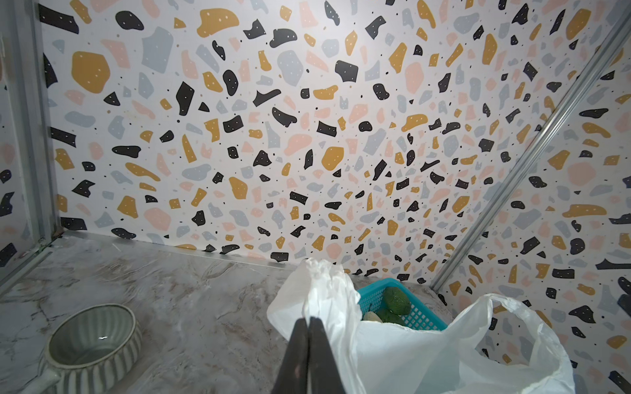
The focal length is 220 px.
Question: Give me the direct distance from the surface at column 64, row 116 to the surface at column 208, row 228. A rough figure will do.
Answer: 33 centimeters

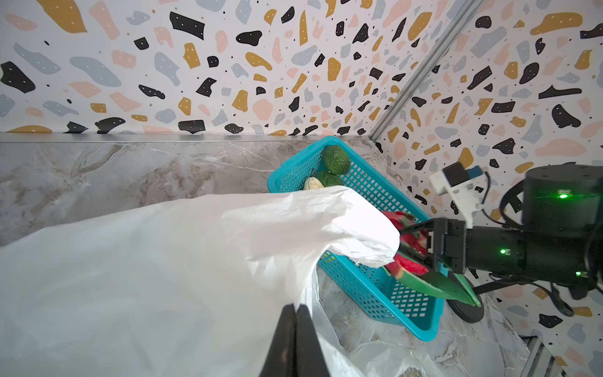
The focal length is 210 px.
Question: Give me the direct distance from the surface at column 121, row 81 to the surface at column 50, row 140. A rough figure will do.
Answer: 15 centimeters

